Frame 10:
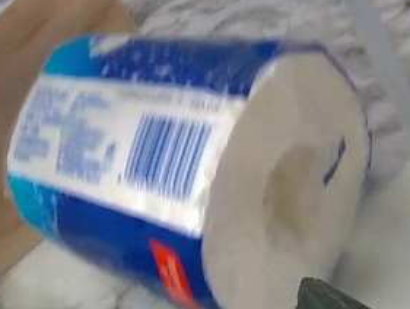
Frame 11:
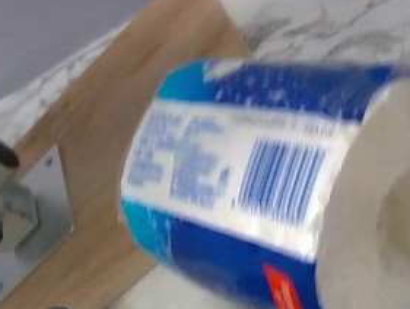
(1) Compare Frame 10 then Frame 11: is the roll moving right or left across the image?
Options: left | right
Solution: right
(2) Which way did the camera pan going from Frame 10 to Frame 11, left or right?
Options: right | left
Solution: left
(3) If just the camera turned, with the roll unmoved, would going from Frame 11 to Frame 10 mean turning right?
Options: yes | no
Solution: yes
